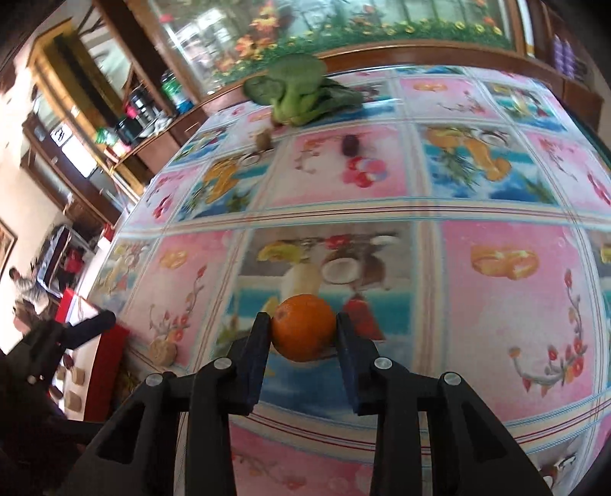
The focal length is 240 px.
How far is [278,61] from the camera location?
0.216m

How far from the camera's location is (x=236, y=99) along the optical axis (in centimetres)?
97.7

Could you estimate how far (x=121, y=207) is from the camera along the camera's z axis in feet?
9.095

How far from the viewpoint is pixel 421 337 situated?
0.103m

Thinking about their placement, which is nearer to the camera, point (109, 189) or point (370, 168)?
point (370, 168)

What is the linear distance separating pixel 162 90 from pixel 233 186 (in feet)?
4.452

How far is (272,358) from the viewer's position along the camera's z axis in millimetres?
126

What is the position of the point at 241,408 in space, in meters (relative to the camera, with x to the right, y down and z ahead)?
(-0.020, 0.049, 0.063)

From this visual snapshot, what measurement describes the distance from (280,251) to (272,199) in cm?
6.0

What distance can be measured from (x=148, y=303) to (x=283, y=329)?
170 millimetres

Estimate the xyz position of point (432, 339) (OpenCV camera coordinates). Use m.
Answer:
(0.065, 0.041, 0.100)

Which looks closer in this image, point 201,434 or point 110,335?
point 201,434

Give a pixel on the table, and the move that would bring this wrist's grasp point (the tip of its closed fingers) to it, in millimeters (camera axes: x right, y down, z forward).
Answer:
(497, 214), offset (131, -66, -12)

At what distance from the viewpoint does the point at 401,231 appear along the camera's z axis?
13.9 cm

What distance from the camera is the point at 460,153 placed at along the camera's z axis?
0.513 feet

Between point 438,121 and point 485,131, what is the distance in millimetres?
56

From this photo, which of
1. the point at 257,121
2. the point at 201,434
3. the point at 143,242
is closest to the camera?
the point at 201,434

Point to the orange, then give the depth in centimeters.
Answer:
(304,327), 10.2 centimeters

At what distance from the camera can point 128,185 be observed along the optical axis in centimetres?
153.2
